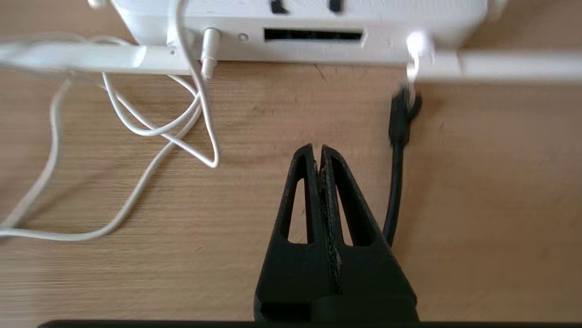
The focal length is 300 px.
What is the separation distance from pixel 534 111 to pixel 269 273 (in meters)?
0.196

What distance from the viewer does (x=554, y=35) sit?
202 mm

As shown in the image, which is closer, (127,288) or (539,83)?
(127,288)

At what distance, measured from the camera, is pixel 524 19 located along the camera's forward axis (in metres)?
0.206

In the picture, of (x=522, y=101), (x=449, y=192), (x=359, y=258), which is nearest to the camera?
(x=359, y=258)

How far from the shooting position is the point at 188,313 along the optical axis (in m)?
0.135

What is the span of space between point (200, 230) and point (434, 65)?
147 mm

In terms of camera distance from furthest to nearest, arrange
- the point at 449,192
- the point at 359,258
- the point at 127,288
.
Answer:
the point at 449,192 > the point at 127,288 > the point at 359,258

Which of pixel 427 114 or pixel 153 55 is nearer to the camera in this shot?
pixel 153 55

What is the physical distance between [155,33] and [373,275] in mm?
166

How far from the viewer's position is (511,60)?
0.160 metres

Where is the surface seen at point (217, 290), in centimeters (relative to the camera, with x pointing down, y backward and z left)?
(5.7, -13.8, 3.5)

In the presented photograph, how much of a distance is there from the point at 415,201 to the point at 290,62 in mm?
110

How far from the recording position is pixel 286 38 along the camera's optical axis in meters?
0.169

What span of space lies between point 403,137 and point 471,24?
0.231 ft

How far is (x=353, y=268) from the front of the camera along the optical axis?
0.254 ft

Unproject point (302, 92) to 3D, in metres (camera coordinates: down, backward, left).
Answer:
(-0.045, -0.177, -0.006)

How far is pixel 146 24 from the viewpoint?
158 mm

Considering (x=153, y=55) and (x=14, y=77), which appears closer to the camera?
(x=153, y=55)

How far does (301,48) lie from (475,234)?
0.139 meters

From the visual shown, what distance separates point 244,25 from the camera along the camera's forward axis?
157mm

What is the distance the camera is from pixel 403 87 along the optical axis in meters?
0.179

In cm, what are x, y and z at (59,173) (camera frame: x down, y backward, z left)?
(0.3, -15.6, 12.3)
